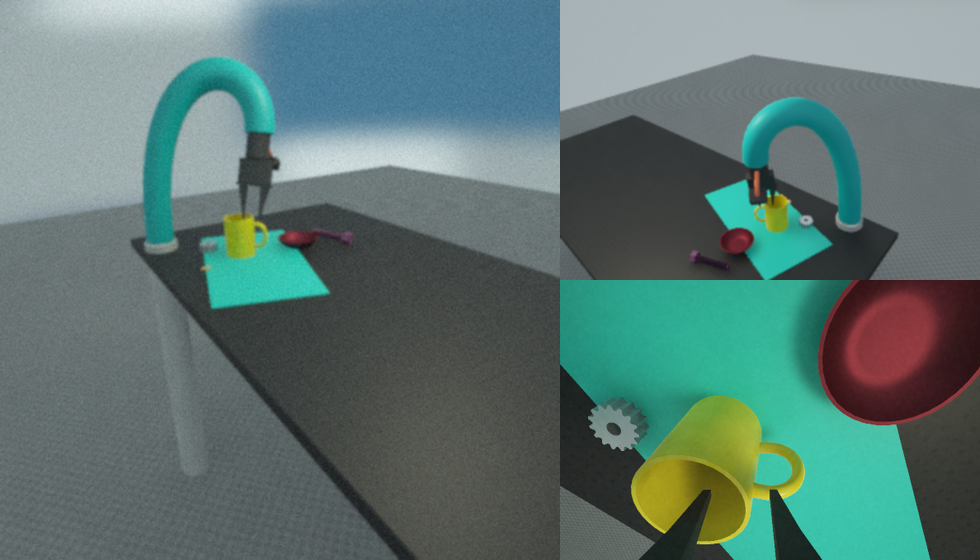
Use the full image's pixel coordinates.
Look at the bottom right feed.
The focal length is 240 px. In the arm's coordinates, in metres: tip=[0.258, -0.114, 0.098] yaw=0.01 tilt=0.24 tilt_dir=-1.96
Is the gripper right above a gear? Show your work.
Gear: pixel (622, 417)
Where the gripper would land: (754, 431)
Error right in the picture ~ -0.117 m
Error up in the picture ~ 0.017 m
Picture right, in the arm's axes = (cos(yaw), sin(yaw)) = (cos(0.01), sin(0.01)) = (1.000, 0.010)
Picture up, in the arm's axes = (-sin(yaw), cos(yaw)) = (-0.010, 1.000)
Move = error right * picture right + error up * picture up = -0.117 * (1.000, 0.010) + 0.017 * (-0.010, 1.000) = (-0.117, 0.016) m
Goal = tip + move = (0.258, -0.114) + (-0.117, 0.016) = (0.141, -0.098) m
Distance to move = sqrt((-0.117)**2 + 0.016**2) = 0.118 m
Lined up (within 0.02 m)? 0.118 >= 0.02, so no
